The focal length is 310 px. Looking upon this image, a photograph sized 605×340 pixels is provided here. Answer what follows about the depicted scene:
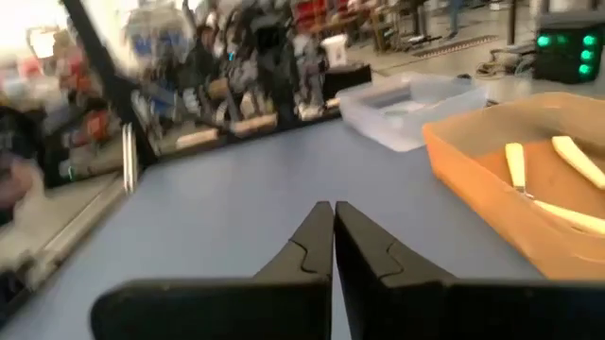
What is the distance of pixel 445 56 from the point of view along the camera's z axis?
4.058 metres

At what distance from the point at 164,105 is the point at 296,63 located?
1.114 feet

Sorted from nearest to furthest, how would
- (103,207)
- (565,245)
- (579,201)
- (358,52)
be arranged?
(565,245) → (579,201) → (103,207) → (358,52)

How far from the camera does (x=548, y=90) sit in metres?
2.672

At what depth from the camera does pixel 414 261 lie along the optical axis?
6.5 centimetres

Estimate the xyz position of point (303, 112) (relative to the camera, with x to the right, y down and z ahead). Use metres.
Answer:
(0.006, -0.139, 0.755)

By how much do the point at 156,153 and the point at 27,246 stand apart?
12.20 inches

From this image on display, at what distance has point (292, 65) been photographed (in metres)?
0.545

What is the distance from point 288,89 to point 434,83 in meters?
0.316

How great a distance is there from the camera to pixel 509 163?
378 mm

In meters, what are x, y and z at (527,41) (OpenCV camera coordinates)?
(2.461, -1.405, 3.326)

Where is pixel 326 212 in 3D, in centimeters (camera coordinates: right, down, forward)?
(0.8, 1.3, 9.5)

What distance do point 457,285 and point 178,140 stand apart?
0.853m

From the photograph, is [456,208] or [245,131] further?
[245,131]

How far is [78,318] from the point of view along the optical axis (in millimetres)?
335

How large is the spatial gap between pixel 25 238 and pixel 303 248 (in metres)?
0.700

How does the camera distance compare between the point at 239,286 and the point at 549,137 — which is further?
the point at 549,137

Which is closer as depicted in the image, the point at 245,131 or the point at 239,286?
the point at 239,286

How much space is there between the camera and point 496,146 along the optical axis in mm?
422

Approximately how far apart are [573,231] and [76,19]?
0.822 m

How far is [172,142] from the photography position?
31.76 inches

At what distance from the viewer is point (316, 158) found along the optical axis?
1.842 ft

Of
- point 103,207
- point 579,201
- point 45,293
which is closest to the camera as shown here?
point 579,201
